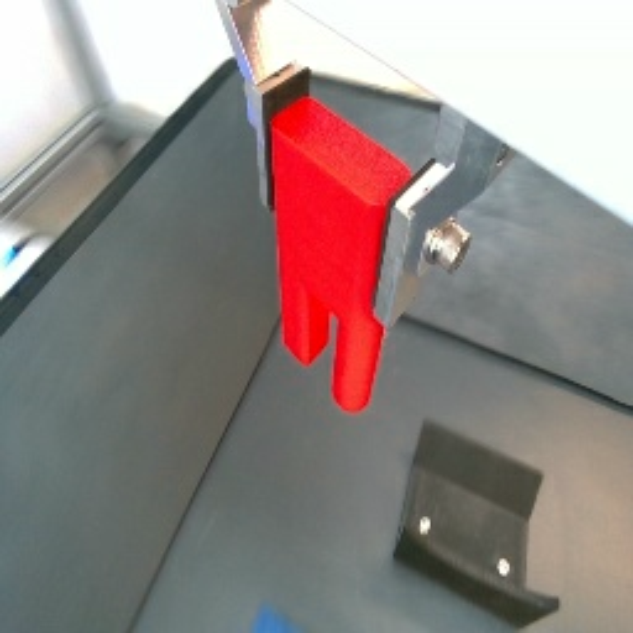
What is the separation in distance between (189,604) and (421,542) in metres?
0.224

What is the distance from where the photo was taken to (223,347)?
458 mm

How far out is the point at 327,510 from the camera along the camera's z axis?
1.335ft

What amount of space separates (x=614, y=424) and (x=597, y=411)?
1.8cm

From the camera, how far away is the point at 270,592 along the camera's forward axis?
371 mm

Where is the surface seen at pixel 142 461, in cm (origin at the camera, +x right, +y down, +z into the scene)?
(-16.4, 10.5, 38.0)

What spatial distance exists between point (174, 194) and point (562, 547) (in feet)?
1.618

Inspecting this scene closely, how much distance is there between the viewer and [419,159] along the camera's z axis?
0.495 meters

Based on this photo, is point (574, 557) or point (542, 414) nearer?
point (574, 557)

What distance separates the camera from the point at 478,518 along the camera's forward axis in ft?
1.280

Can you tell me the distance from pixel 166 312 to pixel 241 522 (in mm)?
185

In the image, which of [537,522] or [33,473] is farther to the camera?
[537,522]

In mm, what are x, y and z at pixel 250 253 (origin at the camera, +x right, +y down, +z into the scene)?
(-75, -64, 503)

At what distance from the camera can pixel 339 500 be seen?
1.349 feet

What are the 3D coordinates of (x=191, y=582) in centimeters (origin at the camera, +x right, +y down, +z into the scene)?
(-11.5, 19.4, 37.8)

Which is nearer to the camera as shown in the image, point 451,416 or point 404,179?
point 404,179

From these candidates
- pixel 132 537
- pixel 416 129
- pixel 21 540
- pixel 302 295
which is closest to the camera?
pixel 302 295

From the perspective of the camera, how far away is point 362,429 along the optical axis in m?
0.450

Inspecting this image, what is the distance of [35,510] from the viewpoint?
0.318m

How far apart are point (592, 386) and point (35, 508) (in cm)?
58.1

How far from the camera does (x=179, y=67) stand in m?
0.802

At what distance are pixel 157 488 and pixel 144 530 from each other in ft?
0.100

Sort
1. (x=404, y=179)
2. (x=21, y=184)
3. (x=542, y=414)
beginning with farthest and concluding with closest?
(x=21, y=184) → (x=542, y=414) → (x=404, y=179)
